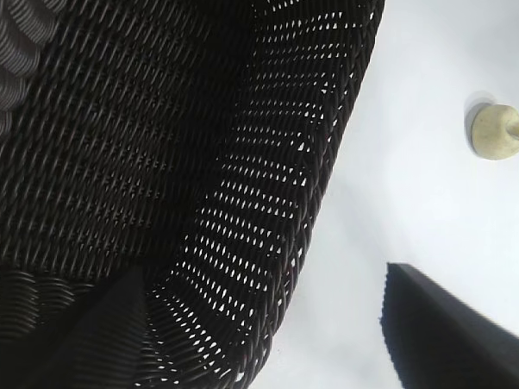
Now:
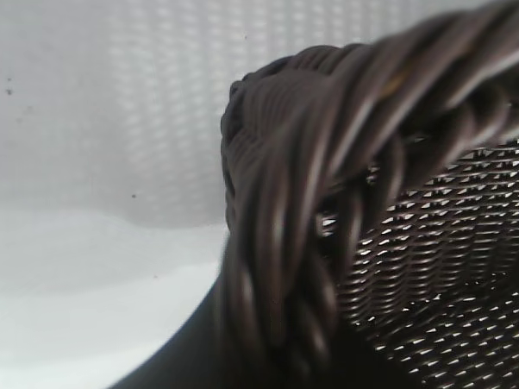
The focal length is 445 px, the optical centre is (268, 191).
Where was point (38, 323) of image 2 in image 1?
out of view
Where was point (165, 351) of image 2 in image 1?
on the gripper
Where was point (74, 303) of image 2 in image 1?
out of view
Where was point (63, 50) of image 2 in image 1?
out of view
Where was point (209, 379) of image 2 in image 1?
on the gripper
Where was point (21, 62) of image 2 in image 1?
out of view
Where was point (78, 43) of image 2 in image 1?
out of view
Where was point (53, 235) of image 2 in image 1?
out of view
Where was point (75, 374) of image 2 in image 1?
out of view
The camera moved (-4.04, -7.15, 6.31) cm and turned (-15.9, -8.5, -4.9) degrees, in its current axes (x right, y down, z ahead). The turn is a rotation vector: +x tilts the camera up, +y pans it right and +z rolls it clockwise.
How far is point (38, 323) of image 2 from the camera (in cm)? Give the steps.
In image 1: out of view, so can't triangulate
Depth by eye: about 22.2 cm
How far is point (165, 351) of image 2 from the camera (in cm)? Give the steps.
In image 1: it moves with the camera, so can't triangulate
Depth by eye: about 7.6 cm
